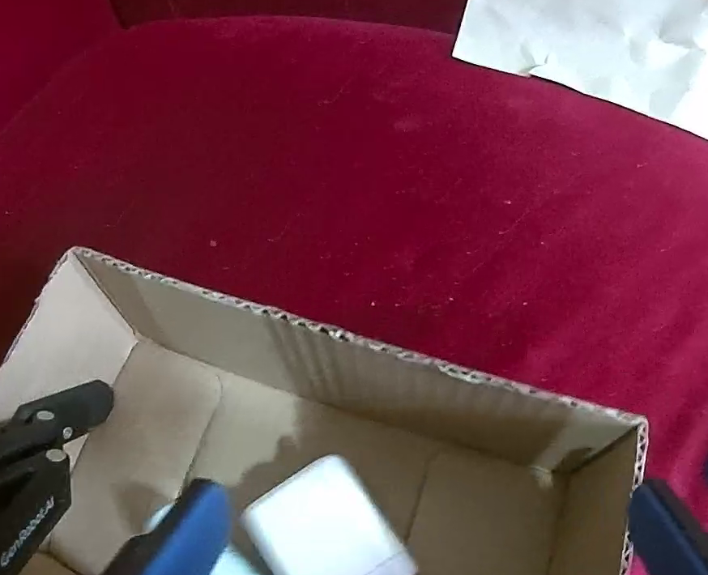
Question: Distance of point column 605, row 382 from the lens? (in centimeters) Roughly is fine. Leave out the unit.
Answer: 19

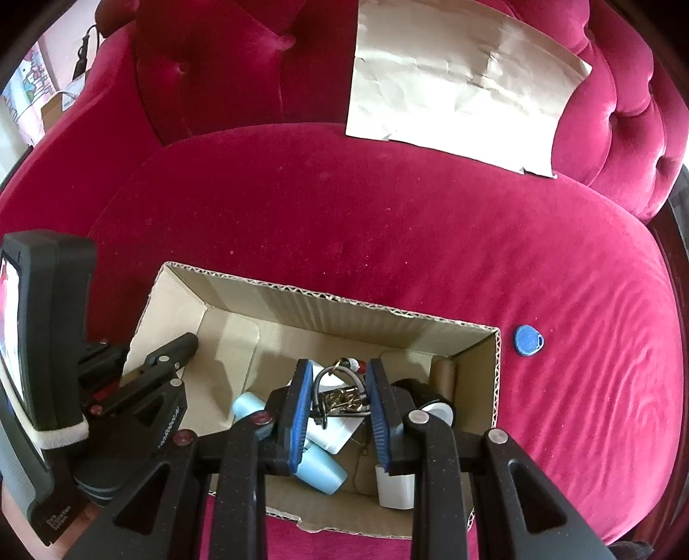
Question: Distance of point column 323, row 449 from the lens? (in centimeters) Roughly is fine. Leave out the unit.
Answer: 14

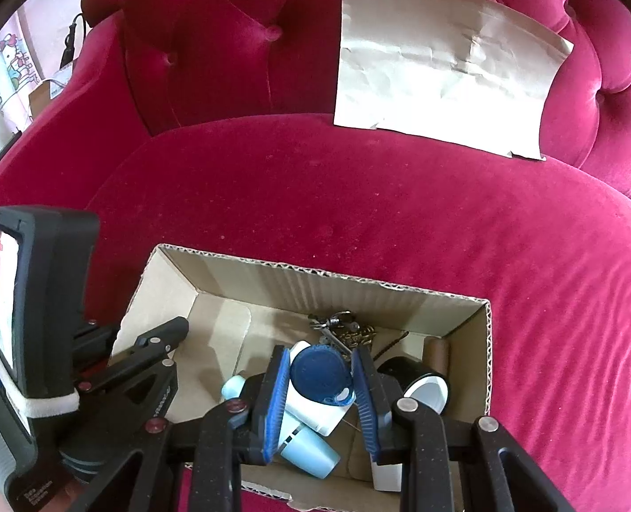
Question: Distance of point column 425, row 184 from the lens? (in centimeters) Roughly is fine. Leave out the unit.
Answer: 26

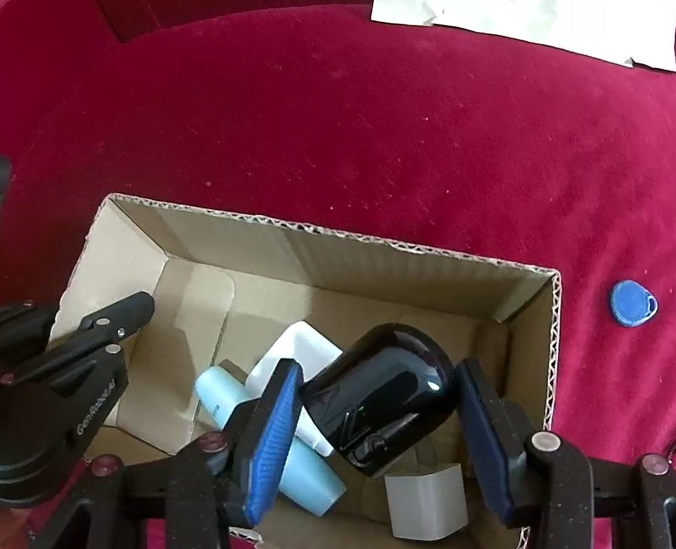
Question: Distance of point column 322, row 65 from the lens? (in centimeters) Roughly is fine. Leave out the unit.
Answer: 28

